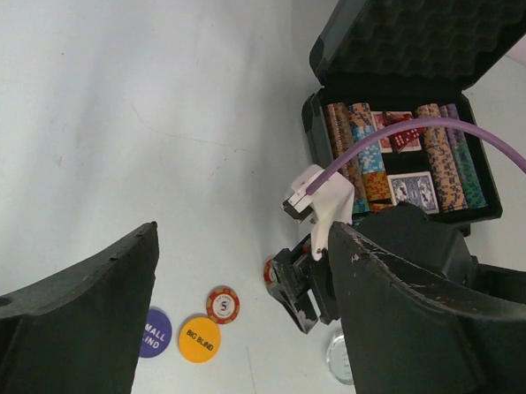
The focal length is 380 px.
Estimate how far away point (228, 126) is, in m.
0.495
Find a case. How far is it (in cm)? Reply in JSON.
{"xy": [423, 25], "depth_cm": 49.4}
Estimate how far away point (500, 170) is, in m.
0.710
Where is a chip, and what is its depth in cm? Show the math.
Location: (223, 303)
Edges: (219, 287), (226, 323)
Span in the image = sqrt((226 - 219)**2 + (323 - 287)**2) = 37 px
Actual span ~ 4.0 cm
Distance from the camera = focal length * actual span / span in the image = 380 * 4.0 / 37 = 41.1 cm
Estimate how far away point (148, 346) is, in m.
0.391
